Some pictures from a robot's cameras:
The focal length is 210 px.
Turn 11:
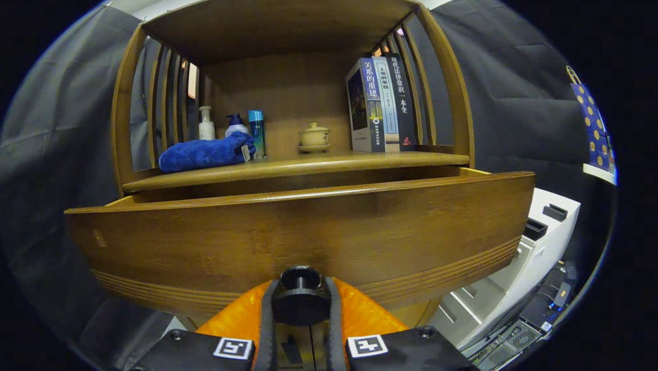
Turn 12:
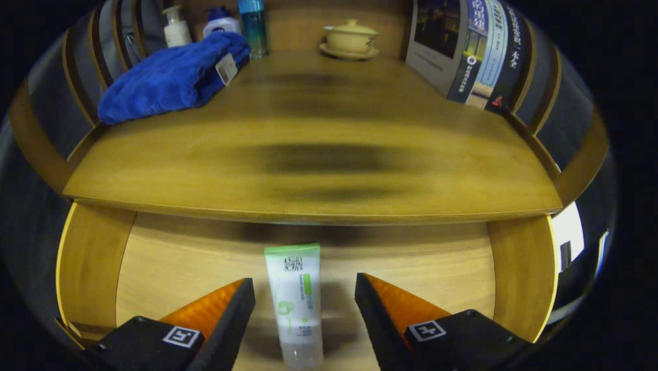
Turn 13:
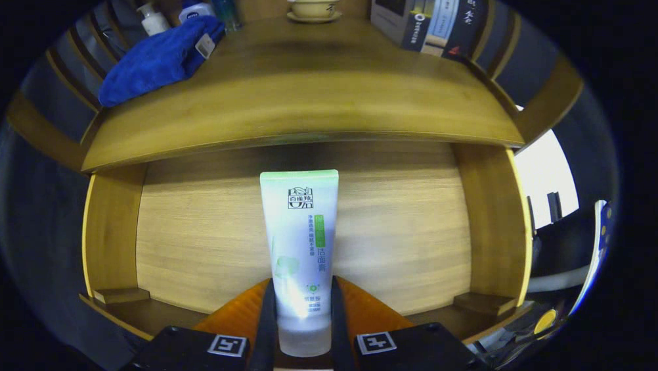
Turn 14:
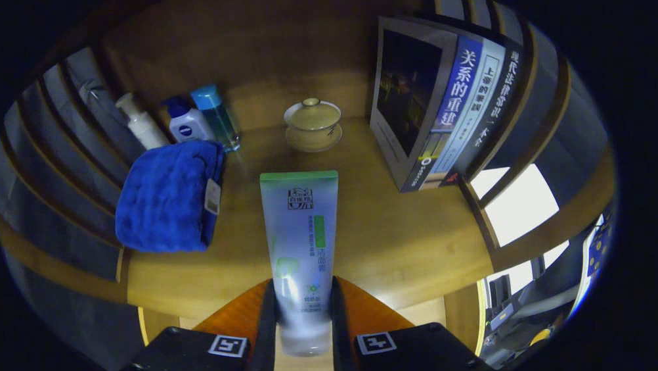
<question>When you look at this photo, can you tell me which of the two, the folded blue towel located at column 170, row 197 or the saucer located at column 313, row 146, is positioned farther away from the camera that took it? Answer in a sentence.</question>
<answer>Out of the folded blue towel located at column 170, row 197 and the saucer located at column 313, row 146, the one further from the camera is the saucer.</answer>
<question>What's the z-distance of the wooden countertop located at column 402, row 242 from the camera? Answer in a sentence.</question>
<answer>The depth of the wooden countertop located at column 402, row 242 is 24.6 cm.</answer>
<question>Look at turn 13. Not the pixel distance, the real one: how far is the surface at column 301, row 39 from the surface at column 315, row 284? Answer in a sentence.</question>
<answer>The distance separating the surface at column 301, row 39 and the surface at column 315, row 284 is roughly 31.3 cm.</answer>
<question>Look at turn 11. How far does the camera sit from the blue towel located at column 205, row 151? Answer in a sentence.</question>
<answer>From where the picture was taken, the blue towel located at column 205, row 151 is about 32.8 cm away.</answer>
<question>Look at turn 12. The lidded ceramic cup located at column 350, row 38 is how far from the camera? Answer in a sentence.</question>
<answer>The photo places the lidded ceramic cup located at column 350, row 38 at a depth of 22.3 cm.</answer>
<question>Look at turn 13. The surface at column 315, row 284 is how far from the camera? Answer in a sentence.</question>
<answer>The range from the camera to the surface at column 315, row 284 is 10.8 cm.</answer>
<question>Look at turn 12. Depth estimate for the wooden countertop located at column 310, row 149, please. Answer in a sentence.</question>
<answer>The wooden countertop located at column 310, row 149 appears at a camera distance of 13.8 cm.</answer>
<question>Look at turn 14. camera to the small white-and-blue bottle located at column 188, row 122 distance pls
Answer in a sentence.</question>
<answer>In camera coordinates, the small white-and-blue bottle located at column 188, row 122 has a depth of 26.6 cm.</answer>
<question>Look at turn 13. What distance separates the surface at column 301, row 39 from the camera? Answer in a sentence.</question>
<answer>Seen from the camera, the surface at column 301, row 39 lies at a depth of 22.3 cm.</answer>
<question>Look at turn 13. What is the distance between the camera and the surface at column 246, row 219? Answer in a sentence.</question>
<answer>The surface at column 246, row 219 is at a depth of 22.3 cm.</answer>
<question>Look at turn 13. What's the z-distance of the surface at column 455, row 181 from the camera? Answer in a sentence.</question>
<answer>The estimated depth of the surface at column 455, row 181 from the camera is 24.4 cm.</answer>
